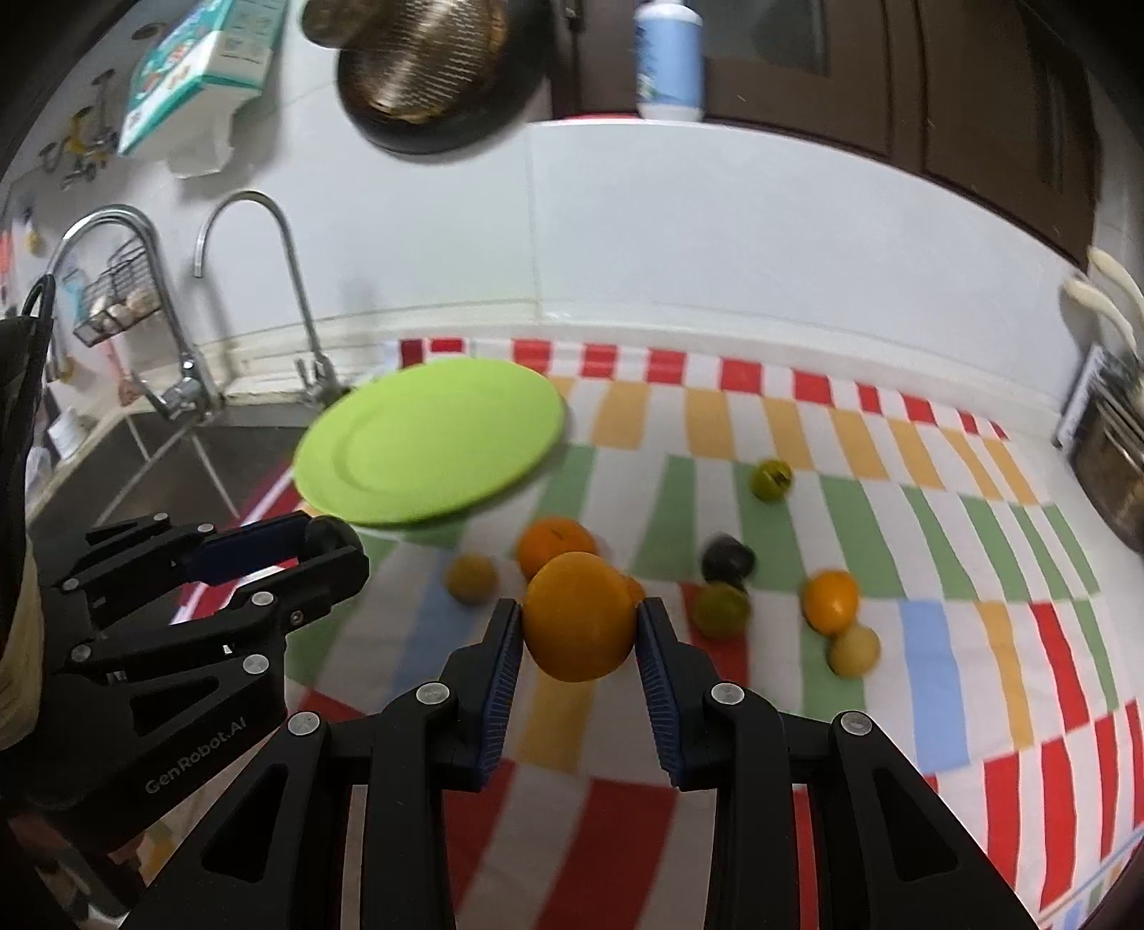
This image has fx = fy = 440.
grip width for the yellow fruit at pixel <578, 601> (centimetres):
2.9
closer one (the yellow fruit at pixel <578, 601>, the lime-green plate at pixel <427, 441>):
yellow fruit
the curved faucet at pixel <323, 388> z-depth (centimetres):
39.5
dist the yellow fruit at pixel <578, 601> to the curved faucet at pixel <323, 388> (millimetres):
414
